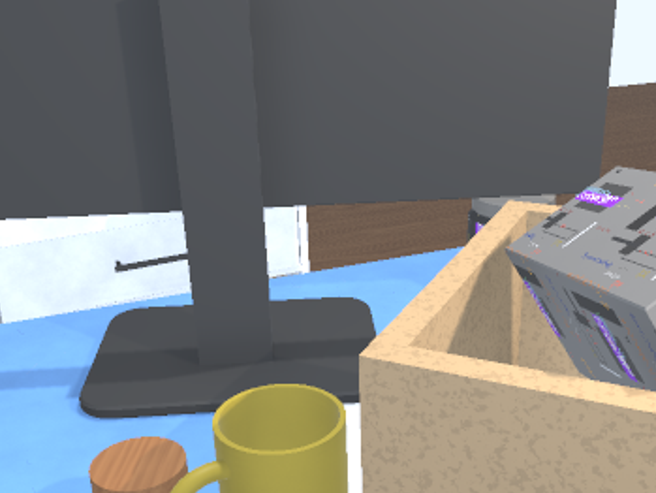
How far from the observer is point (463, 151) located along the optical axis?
2.064 ft

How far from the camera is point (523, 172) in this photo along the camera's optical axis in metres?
0.637

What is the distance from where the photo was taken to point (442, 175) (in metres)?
0.635

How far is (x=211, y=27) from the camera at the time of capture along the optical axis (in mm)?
565

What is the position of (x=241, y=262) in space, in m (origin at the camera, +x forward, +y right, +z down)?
(0.622, -0.062, 0.012)

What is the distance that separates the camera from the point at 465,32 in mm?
600

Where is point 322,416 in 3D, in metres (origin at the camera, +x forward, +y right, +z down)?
(0.459, -0.003, 0.091)

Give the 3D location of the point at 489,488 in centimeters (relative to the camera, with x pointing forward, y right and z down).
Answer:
(30.5, 5.9, 8.7)

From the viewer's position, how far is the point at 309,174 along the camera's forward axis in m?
0.629

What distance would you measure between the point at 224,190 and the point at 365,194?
0.342 ft

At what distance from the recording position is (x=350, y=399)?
1.979 ft

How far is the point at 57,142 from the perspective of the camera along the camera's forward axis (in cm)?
61.2

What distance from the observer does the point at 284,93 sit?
1.996 feet
